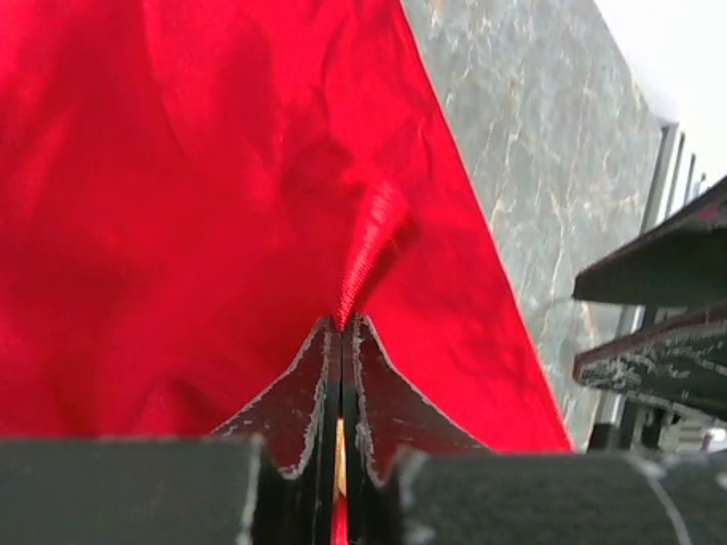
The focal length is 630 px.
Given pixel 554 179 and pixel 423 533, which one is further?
pixel 554 179

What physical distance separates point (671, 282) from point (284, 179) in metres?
0.163

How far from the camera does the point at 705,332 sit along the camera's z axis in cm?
19.6

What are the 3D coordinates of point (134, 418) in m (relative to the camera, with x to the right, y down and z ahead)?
(-0.073, 0.047, 0.199)

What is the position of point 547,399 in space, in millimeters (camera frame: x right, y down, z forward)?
(112, 77, 387)

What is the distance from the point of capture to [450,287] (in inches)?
13.33

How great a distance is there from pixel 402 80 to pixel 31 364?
0.775 ft

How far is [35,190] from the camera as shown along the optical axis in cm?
19.2

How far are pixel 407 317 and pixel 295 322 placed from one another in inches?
2.91

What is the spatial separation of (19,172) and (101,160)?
2.7 cm

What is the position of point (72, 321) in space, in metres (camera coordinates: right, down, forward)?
(-0.090, 0.015, 0.192)

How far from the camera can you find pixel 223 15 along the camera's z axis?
258mm

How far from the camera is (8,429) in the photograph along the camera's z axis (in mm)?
175

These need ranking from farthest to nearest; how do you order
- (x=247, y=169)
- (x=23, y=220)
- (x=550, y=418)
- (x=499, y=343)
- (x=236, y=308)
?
(x=550, y=418), (x=499, y=343), (x=247, y=169), (x=236, y=308), (x=23, y=220)

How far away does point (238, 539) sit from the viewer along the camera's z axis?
0.104 ft

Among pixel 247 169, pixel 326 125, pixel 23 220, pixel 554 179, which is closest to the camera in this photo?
pixel 23 220

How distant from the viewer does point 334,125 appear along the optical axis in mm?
296

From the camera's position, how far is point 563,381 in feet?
1.341

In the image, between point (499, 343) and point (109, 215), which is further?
point (499, 343)

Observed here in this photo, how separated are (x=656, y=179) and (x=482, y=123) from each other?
290 mm

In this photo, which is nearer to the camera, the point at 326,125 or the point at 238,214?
the point at 238,214

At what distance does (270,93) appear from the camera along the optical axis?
27.0cm

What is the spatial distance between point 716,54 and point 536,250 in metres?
0.349
